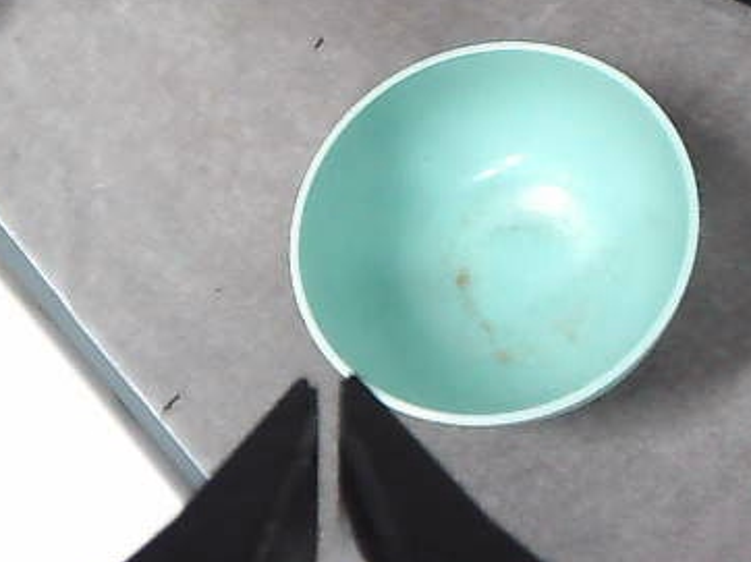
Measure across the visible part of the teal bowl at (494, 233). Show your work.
Real span: about 12.0 cm
Edges: (291, 234), (698, 234)
Apparent span = 698 - 291 = 407 px
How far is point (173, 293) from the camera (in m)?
0.371
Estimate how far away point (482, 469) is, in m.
0.299
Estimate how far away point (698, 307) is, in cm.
29.3
